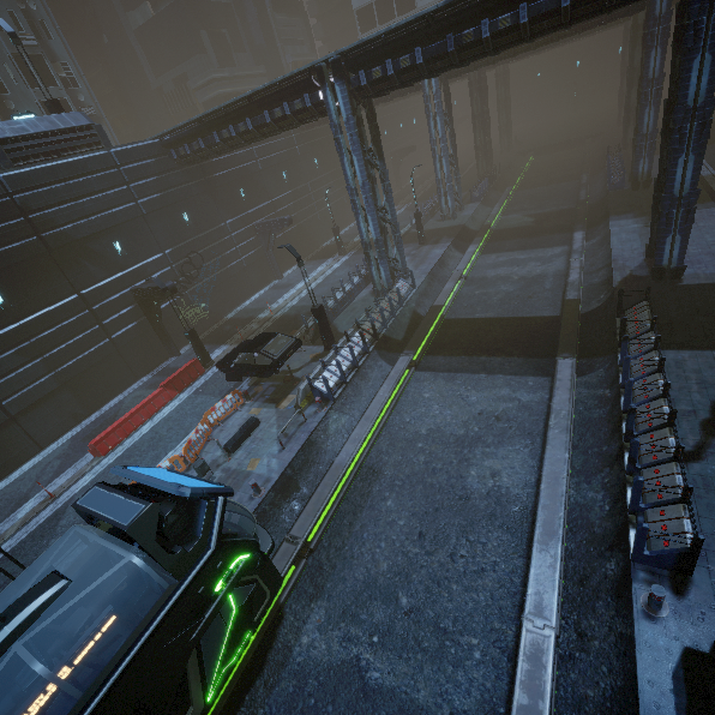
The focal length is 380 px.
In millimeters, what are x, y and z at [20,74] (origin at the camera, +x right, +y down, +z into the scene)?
(-25882, -21678, 29681)

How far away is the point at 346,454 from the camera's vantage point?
13.9 metres

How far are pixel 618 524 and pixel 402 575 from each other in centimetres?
555

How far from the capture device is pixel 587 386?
14.3m

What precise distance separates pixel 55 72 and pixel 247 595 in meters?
42.7

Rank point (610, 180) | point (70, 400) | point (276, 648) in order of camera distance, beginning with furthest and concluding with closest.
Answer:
point (610, 180) → point (70, 400) → point (276, 648)

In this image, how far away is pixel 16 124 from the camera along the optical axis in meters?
19.0

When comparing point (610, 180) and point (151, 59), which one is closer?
point (610, 180)

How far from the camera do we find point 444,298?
22.6m

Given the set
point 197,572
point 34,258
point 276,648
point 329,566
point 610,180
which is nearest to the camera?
point 197,572

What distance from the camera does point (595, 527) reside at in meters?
9.84

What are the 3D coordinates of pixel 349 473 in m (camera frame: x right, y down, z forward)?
(-0.28, 4.20, 13.75)

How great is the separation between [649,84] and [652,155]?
4185 mm

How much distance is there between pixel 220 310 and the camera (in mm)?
29127

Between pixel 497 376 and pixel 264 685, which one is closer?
pixel 264 685

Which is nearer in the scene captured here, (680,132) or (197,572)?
(197,572)

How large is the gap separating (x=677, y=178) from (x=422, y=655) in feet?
61.0

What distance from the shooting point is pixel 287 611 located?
34.0ft

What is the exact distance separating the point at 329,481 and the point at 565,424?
7.95 meters

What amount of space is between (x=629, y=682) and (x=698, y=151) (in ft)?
56.4

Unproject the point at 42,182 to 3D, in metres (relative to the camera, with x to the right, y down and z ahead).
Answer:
(-15.81, -8.73, 19.23)

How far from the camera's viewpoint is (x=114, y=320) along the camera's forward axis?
22.3 m

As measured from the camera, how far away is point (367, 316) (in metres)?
20.5
